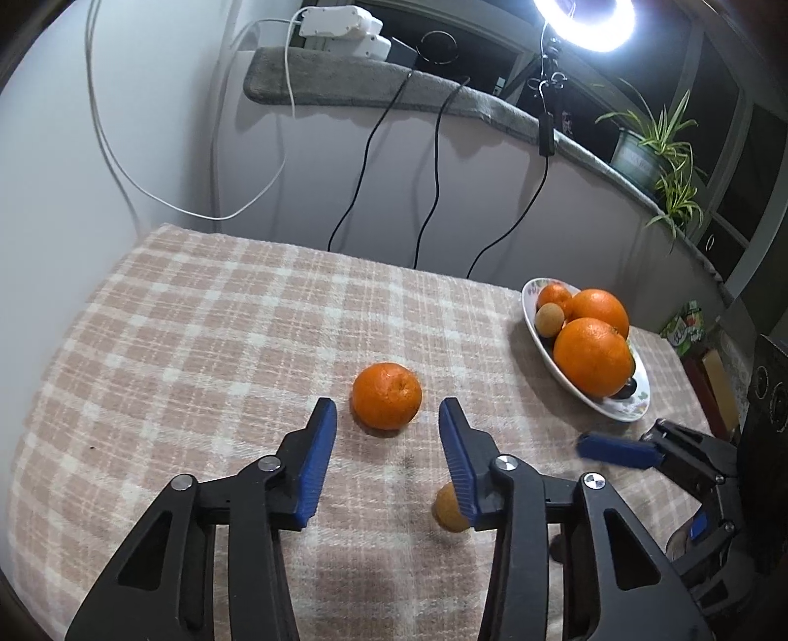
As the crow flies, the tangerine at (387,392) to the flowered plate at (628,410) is 8.9 inches.
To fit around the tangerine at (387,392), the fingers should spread 1.5 inches.
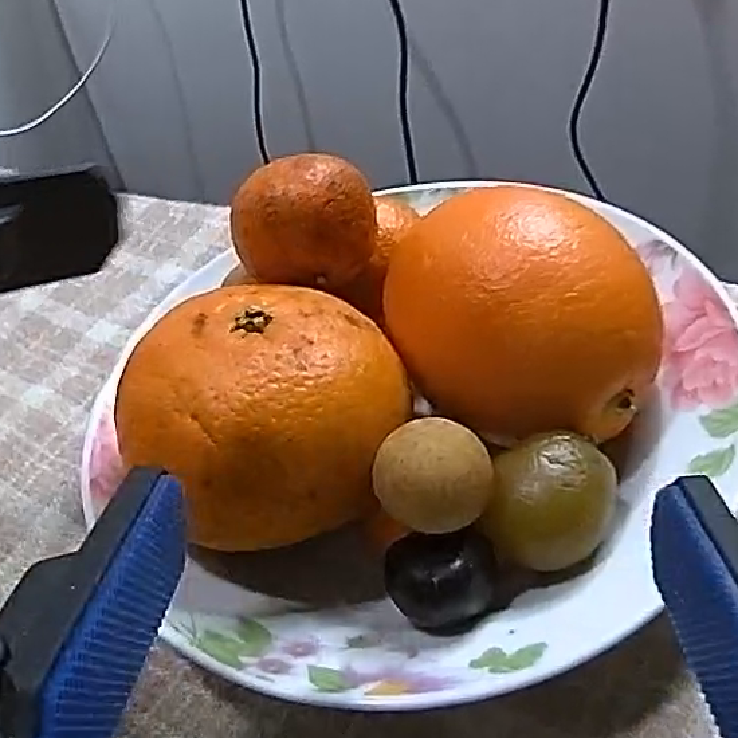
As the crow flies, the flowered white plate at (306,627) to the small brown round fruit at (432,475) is 1.9 inches.
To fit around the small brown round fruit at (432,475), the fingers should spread 1.0 inches.
